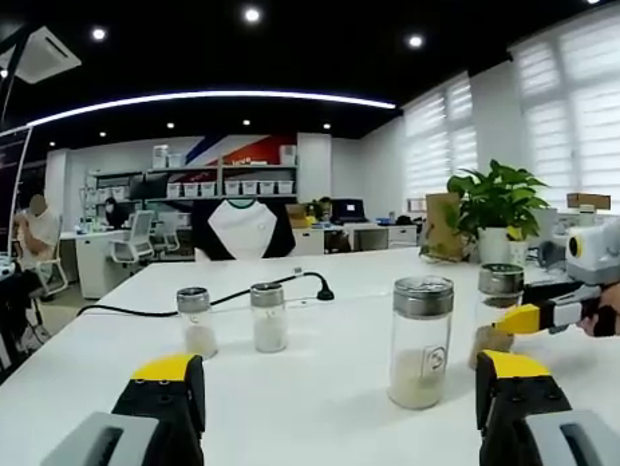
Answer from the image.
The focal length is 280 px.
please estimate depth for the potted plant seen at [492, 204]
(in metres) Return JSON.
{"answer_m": 0.75}
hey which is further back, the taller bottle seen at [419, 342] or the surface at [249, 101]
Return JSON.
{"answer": "surface at [249, 101]"}
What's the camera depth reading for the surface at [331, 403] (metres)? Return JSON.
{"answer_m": 0.24}
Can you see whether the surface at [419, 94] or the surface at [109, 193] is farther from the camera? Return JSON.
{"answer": "surface at [109, 193]"}
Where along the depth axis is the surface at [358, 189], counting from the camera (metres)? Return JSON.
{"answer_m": 5.70}
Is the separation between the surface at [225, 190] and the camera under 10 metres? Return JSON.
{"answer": true}
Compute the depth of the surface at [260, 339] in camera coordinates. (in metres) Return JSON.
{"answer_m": 0.35}
